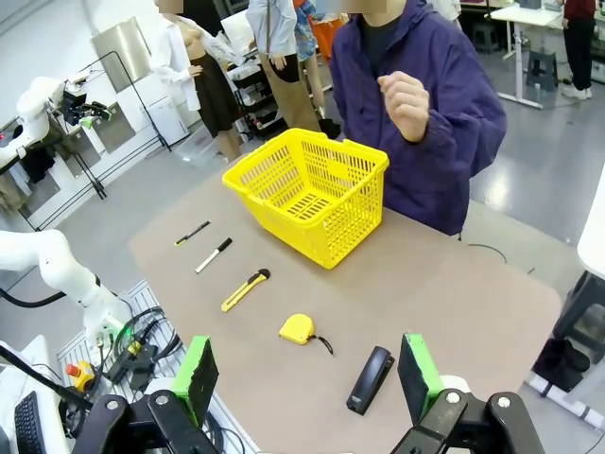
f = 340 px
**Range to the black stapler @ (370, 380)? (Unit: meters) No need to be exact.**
0.52 meters or so.

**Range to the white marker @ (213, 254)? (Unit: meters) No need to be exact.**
0.93 meters or so.

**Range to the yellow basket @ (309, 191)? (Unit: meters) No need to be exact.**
0.99 meters or so.

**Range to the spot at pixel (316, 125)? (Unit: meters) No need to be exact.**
2.40 meters or so.

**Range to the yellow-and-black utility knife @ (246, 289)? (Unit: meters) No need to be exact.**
0.80 meters or so.

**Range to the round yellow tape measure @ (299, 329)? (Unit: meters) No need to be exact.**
0.66 meters or so.

